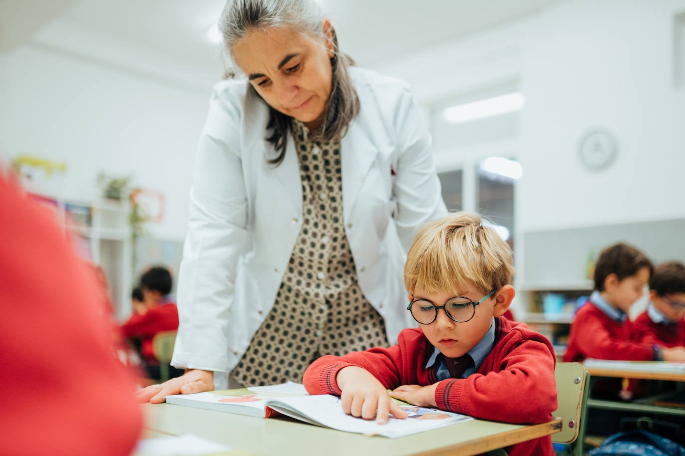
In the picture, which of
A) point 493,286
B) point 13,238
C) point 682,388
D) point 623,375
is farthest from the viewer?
point 682,388

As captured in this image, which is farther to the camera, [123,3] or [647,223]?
[123,3]

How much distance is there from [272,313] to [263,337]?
62 mm

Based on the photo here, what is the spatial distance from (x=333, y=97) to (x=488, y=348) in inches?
26.6

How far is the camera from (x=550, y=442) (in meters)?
1.05

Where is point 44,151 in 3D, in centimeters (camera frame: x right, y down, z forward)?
(-306, -78, 600)

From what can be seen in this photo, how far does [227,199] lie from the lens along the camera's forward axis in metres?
1.37

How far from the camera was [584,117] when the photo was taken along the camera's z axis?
532 centimetres

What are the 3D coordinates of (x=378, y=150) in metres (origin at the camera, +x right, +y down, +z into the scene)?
(0.09, -0.19, 1.42)

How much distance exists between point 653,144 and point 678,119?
10.4 inches

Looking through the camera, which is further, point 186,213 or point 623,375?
point 186,213

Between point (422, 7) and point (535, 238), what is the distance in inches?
97.8

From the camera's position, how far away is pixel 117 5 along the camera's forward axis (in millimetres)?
5750

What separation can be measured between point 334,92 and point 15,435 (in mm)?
1174

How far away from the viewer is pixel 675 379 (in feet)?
7.00

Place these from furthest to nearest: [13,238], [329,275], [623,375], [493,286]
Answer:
[623,375], [329,275], [493,286], [13,238]

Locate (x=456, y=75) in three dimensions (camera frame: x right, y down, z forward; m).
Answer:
(1.26, -1.68, 6.45)

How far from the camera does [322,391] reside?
3.45 feet

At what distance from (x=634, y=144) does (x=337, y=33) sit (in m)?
4.37

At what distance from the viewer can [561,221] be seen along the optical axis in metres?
5.39

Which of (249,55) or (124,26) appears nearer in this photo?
(249,55)

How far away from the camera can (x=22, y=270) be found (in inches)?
11.9

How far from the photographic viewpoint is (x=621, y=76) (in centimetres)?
511
